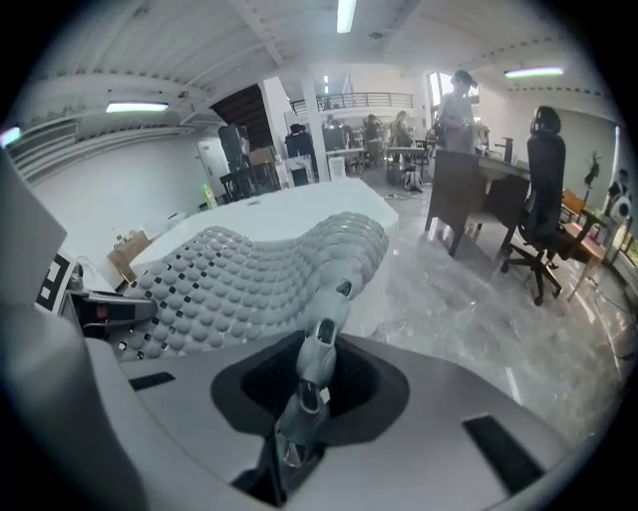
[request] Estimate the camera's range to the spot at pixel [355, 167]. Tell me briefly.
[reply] 3.40m or so.
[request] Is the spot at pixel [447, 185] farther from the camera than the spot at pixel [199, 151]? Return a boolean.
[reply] false
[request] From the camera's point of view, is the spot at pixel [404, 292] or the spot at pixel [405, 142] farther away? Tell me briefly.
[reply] That would be the spot at pixel [405, 142].
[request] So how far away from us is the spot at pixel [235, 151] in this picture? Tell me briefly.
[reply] 2.79m or so.
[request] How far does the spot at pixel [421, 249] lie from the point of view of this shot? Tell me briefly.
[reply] 1.09m or so.
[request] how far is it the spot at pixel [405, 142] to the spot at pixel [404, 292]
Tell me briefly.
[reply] About 4.62m.
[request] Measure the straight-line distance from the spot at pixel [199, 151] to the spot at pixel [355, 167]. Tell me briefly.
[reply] Around 4.67m, point to point.
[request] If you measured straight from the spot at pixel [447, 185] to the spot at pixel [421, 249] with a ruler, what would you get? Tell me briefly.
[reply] I'd say 0.56m.
